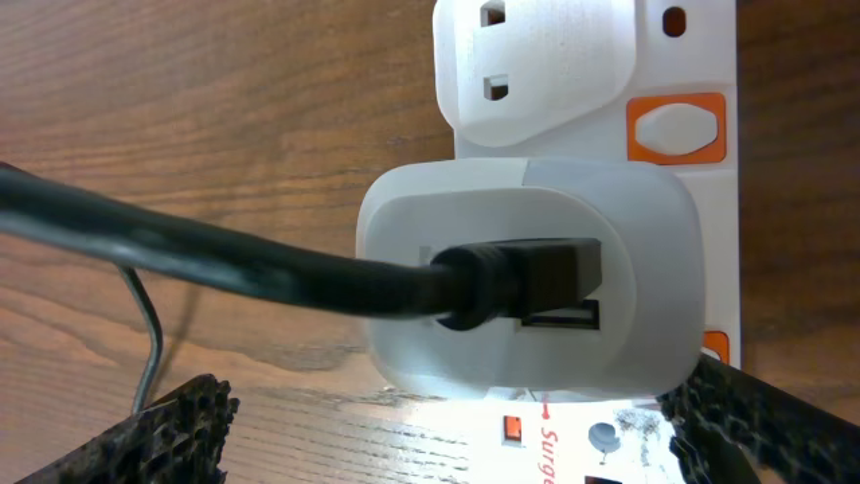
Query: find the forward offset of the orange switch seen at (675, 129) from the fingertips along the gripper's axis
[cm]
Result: 2.6
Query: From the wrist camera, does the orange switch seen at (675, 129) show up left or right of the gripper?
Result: right
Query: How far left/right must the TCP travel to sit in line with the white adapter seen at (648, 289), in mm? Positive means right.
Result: +36
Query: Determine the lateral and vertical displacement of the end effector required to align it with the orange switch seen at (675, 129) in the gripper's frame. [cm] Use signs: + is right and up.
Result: [+5.5, +5.3]
